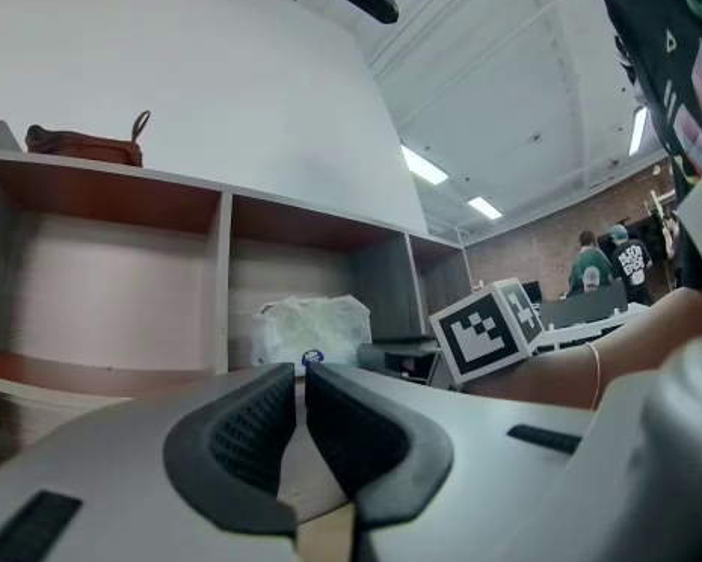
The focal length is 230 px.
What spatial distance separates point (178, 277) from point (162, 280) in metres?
0.02

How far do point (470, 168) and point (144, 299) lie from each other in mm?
2834

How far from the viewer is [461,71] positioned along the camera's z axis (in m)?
1.19

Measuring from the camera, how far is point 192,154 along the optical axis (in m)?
0.31

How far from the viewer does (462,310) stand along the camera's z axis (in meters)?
0.21

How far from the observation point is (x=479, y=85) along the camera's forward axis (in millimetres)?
1296

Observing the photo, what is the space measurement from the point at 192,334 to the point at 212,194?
194 mm

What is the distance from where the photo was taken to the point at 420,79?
1.24m

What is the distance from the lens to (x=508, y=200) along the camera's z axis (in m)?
2.86

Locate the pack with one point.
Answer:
[310,327]

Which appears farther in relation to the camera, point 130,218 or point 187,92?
point 187,92

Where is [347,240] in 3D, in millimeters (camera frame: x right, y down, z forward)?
(-4, -72, 408)

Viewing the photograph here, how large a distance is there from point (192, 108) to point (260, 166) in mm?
205

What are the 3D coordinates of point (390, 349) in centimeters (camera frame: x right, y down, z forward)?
(4.7, 8.0, 26.9)

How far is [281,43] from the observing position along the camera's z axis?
53.1 centimetres

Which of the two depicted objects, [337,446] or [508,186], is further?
[508,186]

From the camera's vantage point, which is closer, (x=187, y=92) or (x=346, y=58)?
(x=187, y=92)

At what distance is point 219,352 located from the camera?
0.19 m
